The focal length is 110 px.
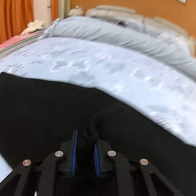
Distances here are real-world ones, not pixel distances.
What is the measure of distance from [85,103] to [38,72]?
242 mm

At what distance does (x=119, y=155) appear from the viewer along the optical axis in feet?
0.231

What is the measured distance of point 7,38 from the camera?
1.237m

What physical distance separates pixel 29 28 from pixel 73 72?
211.3 centimetres

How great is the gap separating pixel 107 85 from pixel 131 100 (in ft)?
0.262

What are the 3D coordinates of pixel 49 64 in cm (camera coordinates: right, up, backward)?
(-18.8, 13.5, -37.3)

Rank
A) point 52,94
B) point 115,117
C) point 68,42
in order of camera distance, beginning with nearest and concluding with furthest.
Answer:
point 115,117
point 52,94
point 68,42

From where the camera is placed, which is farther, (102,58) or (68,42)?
(68,42)

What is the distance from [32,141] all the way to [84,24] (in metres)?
0.940

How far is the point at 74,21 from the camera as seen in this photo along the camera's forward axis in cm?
80.3

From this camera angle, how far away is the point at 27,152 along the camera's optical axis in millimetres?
122

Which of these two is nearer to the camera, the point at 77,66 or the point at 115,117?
the point at 115,117

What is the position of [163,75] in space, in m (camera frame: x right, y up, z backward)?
(0.312, 0.110, -0.428)

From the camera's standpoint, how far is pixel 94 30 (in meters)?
0.728

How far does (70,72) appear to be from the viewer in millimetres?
334

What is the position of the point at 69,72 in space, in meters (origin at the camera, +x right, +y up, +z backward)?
(-0.092, 0.085, -0.335)

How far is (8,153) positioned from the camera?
4.38 inches

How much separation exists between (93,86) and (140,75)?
0.200m

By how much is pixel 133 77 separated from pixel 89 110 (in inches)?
9.28

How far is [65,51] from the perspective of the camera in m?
0.499

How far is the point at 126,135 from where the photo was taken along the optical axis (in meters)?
0.165

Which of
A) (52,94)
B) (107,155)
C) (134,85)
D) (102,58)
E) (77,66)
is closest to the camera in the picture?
(107,155)

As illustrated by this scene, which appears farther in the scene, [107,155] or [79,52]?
[79,52]
